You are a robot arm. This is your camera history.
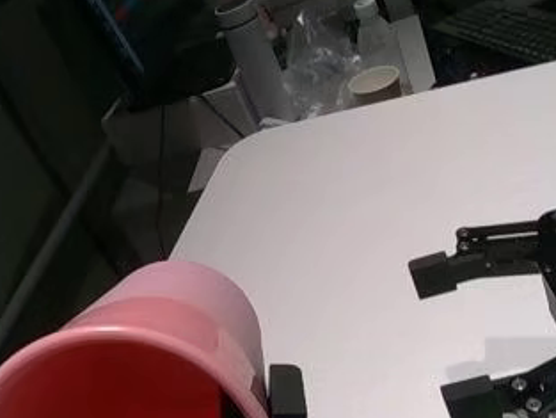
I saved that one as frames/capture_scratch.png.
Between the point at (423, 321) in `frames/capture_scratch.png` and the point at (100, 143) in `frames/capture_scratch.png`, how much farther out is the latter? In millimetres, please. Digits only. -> 1060
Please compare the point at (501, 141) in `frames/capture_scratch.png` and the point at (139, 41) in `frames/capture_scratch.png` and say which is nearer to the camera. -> point at (501, 141) in `frames/capture_scratch.png`
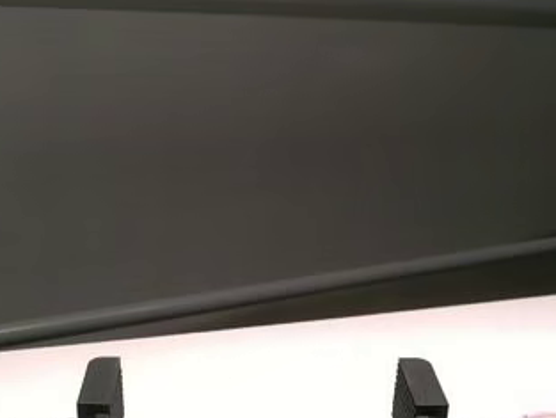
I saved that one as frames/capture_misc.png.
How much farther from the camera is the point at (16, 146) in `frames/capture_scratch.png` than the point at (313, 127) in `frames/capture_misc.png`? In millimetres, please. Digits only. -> 280
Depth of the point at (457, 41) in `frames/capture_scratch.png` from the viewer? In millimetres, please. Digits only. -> 1293
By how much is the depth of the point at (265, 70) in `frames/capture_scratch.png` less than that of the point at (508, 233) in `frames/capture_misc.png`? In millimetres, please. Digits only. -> 212
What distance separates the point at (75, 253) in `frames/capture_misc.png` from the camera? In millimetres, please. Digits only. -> 885
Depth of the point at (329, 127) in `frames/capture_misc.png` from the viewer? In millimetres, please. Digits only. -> 1031
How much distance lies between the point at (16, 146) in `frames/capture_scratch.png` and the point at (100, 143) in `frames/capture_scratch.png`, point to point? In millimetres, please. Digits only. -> 251
